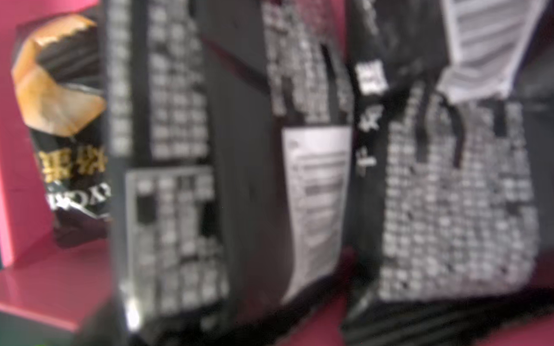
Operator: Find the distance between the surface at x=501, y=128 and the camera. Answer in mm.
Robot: 52 millimeters.
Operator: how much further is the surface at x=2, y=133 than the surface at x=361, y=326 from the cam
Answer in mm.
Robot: 23 millimeters.
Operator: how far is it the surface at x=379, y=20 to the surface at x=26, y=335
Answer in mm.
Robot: 345 millimeters.
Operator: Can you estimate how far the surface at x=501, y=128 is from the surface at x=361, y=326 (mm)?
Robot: 46 millimeters.
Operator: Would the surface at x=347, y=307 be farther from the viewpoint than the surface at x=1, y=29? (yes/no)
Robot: No.
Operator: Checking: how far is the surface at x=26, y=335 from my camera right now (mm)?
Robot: 255 millimeters.
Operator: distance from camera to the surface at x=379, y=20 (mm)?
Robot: 52 millimeters.
